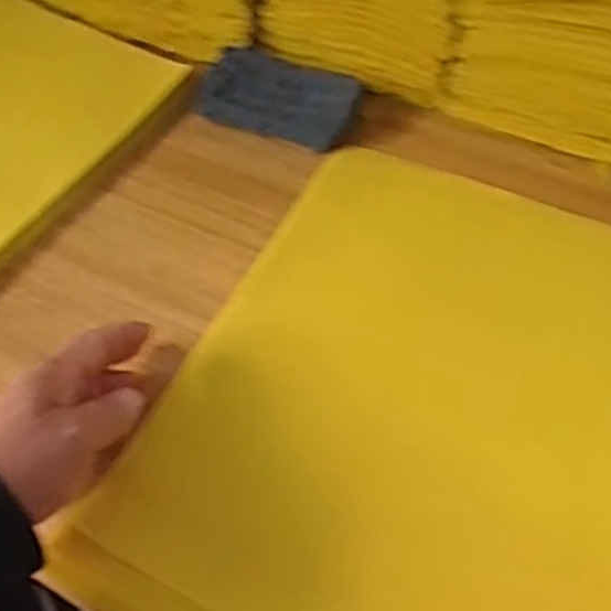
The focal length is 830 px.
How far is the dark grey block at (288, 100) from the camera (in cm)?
55.0
